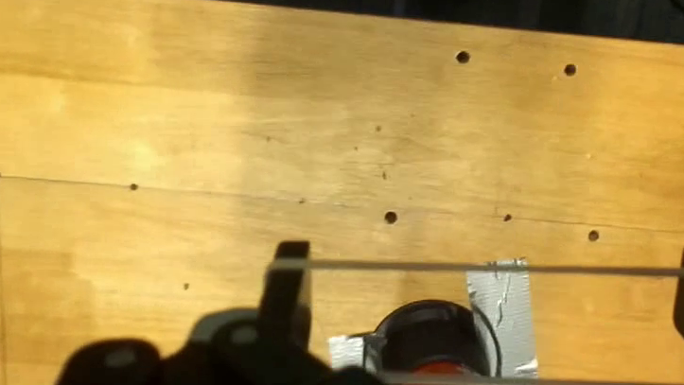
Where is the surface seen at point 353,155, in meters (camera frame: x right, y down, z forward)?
(0.009, -0.028, 0.528)

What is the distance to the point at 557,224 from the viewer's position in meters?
0.539

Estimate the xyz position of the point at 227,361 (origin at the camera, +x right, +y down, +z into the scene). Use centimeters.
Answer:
(-1.8, 2.6, 11.0)

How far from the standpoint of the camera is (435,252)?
1.793ft

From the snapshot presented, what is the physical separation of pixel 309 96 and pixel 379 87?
2.08 inches

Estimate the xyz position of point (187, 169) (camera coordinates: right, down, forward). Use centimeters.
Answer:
(-11.7, -1.8, 53.3)

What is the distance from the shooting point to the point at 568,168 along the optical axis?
52.8 cm

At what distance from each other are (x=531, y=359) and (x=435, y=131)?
0.674 ft

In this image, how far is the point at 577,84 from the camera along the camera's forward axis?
512mm

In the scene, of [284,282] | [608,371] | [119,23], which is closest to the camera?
[284,282]

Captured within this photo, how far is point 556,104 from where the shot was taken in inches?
20.30

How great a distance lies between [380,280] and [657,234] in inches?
8.71

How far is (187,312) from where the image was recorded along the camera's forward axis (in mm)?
563

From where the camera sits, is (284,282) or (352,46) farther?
(352,46)

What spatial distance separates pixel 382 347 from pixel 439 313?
54mm

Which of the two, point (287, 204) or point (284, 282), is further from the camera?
point (287, 204)

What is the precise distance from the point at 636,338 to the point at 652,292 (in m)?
0.040

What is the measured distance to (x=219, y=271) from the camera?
553 mm

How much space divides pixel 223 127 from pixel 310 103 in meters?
0.068

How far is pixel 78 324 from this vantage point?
0.568 meters

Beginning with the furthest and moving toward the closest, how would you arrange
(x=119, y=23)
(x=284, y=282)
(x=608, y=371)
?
1. (x=608, y=371)
2. (x=119, y=23)
3. (x=284, y=282)

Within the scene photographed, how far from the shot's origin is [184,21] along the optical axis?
19.88 inches
